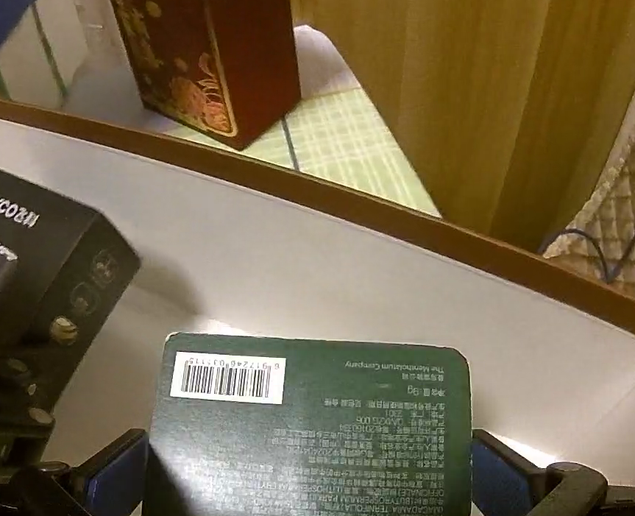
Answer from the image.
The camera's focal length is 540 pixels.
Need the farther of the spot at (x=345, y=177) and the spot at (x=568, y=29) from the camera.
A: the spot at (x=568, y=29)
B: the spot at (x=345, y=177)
A
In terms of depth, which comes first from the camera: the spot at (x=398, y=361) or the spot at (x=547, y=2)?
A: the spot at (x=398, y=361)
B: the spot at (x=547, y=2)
A
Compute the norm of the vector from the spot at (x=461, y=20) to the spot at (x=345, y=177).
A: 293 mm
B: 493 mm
A
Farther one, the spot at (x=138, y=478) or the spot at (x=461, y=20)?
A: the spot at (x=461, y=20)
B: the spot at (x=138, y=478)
A
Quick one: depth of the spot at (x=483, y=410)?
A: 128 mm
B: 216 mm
B
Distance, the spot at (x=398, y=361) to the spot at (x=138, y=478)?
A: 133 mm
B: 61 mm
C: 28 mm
B
